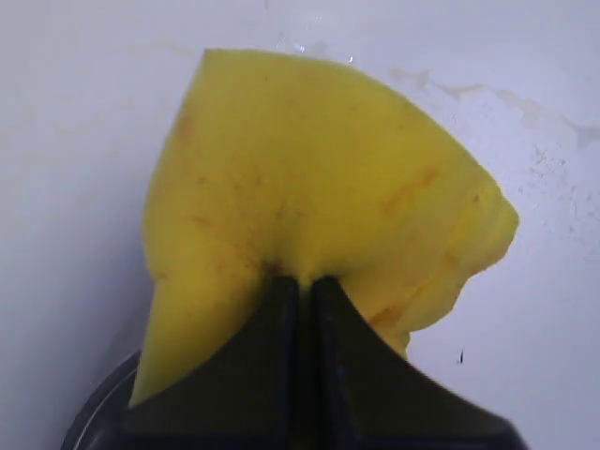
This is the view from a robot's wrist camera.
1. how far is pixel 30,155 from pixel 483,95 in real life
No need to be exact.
12in
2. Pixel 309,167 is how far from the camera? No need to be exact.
5in
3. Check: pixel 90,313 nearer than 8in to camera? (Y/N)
N
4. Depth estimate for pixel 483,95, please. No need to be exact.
12in
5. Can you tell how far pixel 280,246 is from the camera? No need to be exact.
5in
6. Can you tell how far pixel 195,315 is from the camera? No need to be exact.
5in
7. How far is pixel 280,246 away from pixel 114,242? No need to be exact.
8in
